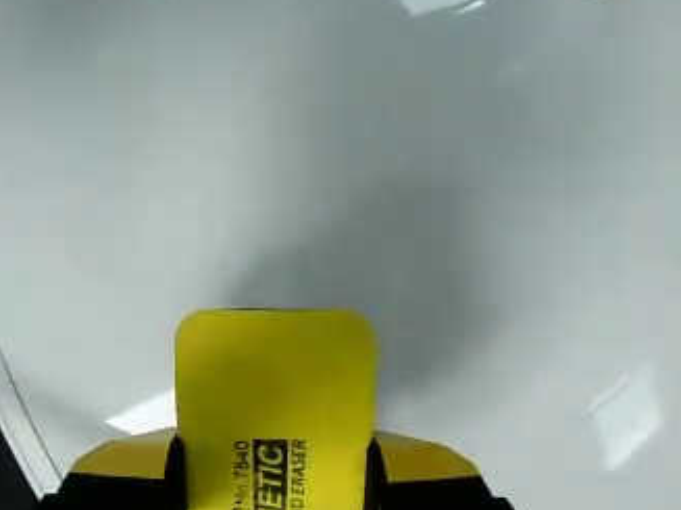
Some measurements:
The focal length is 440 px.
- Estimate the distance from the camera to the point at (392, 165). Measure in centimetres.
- 16.8 cm
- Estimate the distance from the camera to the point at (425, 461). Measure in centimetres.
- 8.7 cm
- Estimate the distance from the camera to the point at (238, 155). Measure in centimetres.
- 15.9 cm
